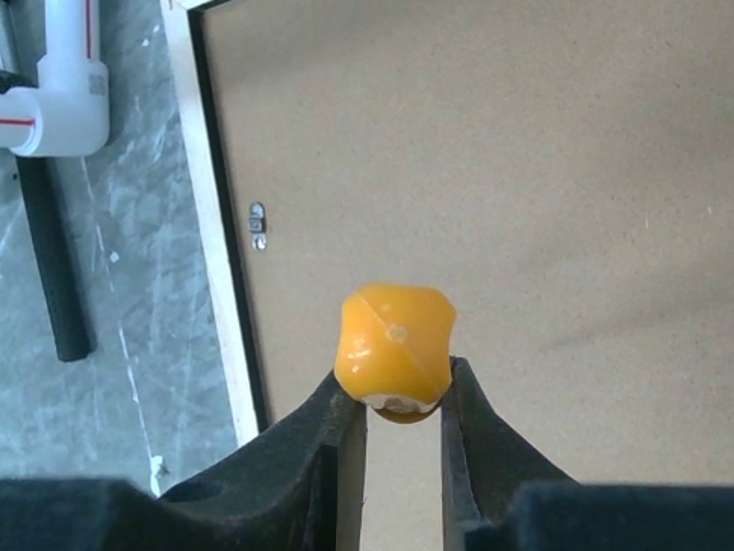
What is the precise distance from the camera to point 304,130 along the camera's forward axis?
30.1 cm

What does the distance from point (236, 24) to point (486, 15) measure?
124 mm

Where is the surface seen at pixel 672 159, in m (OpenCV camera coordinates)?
(0.107, -0.041, 0.220)

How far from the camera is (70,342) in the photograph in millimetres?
410

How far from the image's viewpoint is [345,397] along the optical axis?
11.5 centimetres

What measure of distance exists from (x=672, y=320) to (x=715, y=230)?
0.035 m

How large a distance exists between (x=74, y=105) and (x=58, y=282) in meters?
0.109

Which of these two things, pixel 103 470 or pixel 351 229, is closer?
pixel 351 229

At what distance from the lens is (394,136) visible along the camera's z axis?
27.7 centimetres

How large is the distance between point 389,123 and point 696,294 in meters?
0.140

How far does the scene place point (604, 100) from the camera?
230 mm

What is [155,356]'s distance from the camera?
39.1cm

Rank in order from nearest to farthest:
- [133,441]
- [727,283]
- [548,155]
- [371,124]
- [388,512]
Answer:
[388,512] < [727,283] < [548,155] < [371,124] < [133,441]

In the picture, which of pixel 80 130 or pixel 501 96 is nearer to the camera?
pixel 501 96

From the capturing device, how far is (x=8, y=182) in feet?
1.438

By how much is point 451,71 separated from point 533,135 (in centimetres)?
4.3

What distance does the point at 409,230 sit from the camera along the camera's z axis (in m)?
0.280

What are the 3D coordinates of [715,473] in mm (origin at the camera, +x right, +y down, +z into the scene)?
(127, 72, 227)

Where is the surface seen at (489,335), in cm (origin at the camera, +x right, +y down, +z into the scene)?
(5.1, 2.5, 26.6)

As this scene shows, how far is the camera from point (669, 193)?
8.75 inches

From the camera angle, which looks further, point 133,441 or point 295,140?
point 133,441

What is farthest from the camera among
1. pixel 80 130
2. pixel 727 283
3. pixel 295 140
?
pixel 80 130

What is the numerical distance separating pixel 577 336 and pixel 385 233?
0.305 ft
